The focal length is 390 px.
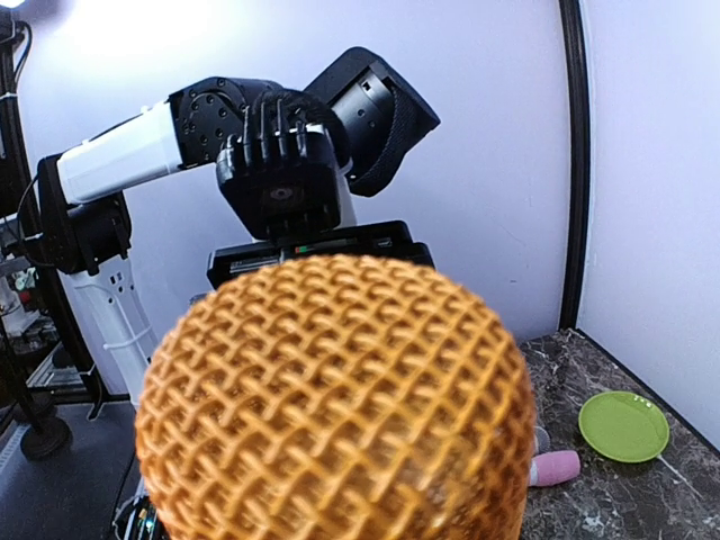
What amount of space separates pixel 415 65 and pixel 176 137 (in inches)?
17.78

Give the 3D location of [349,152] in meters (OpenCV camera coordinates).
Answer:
(0.000, -0.066, 0.208)

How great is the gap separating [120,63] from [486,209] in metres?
0.667

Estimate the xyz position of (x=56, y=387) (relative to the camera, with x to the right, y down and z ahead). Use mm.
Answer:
(-681, 271, 690)

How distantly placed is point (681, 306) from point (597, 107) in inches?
15.03

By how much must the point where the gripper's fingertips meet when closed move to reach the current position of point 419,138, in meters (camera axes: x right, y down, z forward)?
(0.040, -0.128, 0.118)

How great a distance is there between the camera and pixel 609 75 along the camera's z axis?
1.684 feet

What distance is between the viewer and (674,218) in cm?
44.8

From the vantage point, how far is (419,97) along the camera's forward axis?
0.199m

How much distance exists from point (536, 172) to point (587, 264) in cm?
22.7

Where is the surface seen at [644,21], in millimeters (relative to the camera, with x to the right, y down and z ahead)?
(461, -390, 391)

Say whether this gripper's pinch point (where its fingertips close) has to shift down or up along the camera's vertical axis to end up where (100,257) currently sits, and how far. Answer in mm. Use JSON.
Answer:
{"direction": "up", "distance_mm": 67}

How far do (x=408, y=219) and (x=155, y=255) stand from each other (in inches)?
17.16

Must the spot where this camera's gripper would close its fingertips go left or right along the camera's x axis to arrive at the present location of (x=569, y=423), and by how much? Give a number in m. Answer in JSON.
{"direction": "right", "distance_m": 0.334}

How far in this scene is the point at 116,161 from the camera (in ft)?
0.894

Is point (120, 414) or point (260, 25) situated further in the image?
point (120, 414)

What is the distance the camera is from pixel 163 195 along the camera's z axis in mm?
570

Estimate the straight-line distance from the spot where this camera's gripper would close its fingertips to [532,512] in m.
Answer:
0.432

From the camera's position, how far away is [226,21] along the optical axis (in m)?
0.478

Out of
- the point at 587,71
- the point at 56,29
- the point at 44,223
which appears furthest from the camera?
the point at 587,71

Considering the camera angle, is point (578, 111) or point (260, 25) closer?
point (260, 25)

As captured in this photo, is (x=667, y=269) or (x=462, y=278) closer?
(x=667, y=269)

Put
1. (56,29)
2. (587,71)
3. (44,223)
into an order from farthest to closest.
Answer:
(587,71)
(56,29)
(44,223)

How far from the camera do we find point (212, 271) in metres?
0.179

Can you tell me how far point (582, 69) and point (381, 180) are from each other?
62.4 cm

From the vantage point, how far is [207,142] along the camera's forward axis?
230 mm

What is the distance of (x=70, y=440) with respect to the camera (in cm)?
54.0
